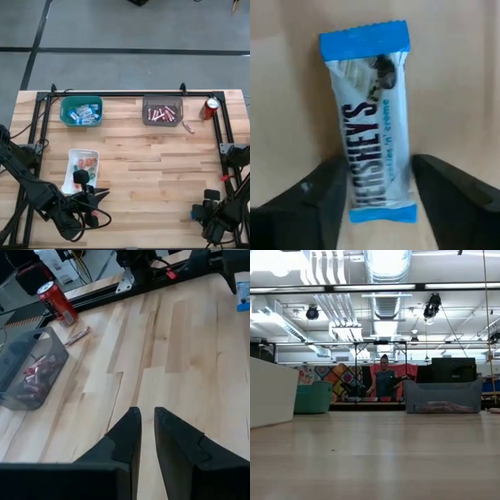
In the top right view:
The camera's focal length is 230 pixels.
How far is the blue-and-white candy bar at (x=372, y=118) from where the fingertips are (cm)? 3.3 cm in a straight line.
